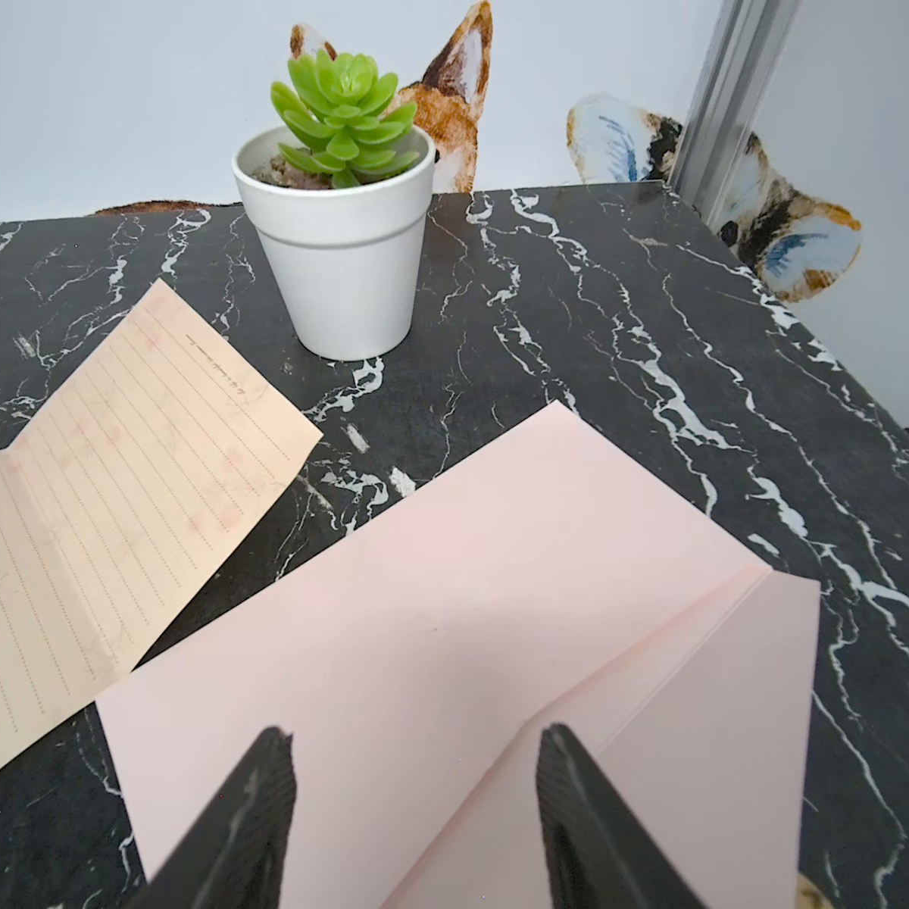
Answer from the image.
[INFO] end effector tip to the white envelope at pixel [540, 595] distance (inches): 4.0
[INFO] range to the lined peach letter sheet at pixel [60, 544] from gripper tips (inches): 7.1
